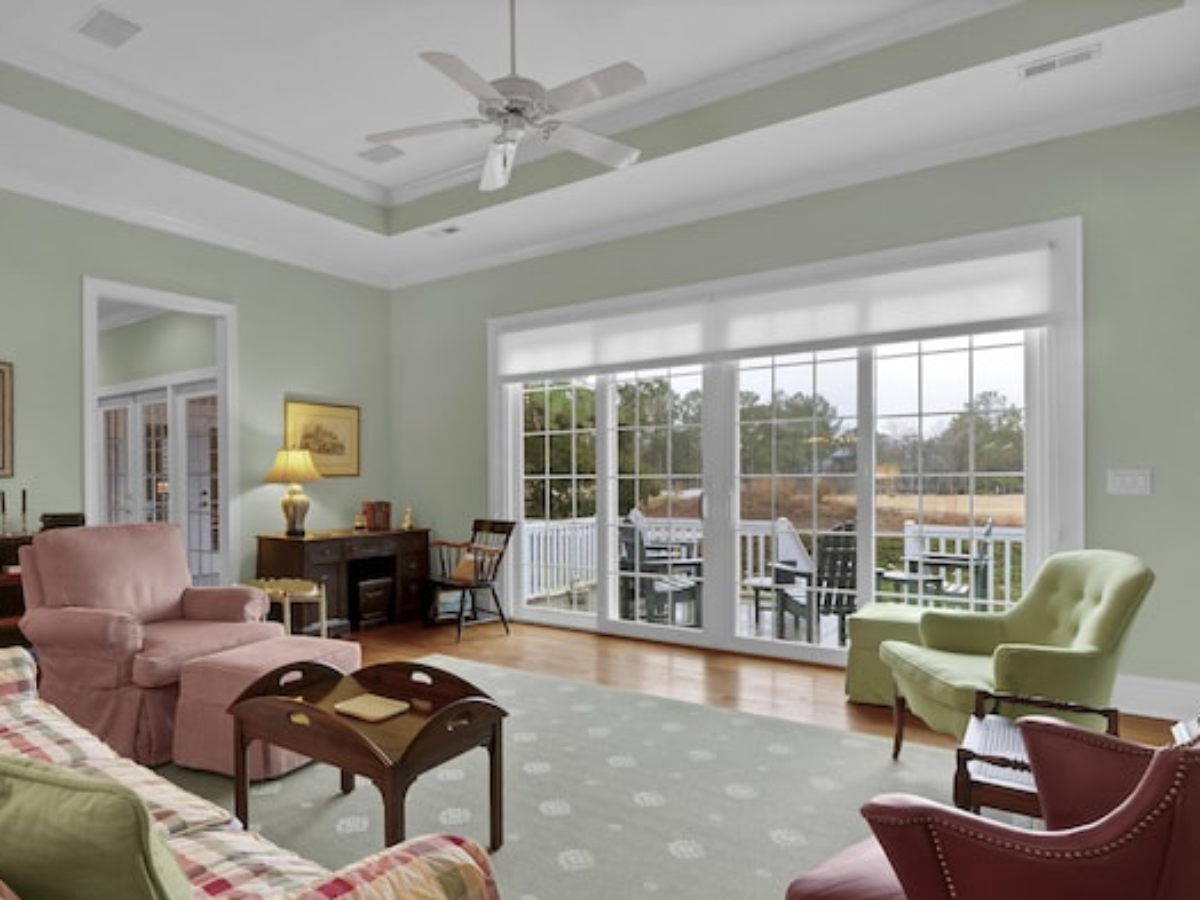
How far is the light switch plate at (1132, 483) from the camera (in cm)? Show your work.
Endpoints: (1106, 482), (1153, 482)
True span: about 23.2 cm
Span in the image = 1153 - 1106 = 47 px
Focal length: about 770 px
Distance = focal length * true span / span in the image = 770 * 23.2 / 47 = 380.1 cm
